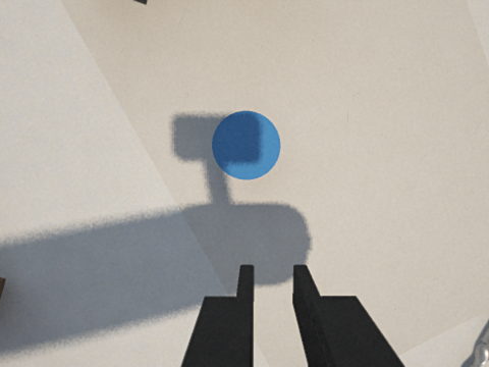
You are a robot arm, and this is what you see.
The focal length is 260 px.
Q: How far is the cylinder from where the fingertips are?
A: 89mm.
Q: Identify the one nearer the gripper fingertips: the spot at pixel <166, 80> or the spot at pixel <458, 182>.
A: The spot at pixel <166, 80>.
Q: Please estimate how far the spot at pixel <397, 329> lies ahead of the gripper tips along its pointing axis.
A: 83mm.
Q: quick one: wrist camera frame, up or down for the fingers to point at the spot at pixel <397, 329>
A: Down.
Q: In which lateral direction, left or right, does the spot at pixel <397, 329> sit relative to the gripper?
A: Right.
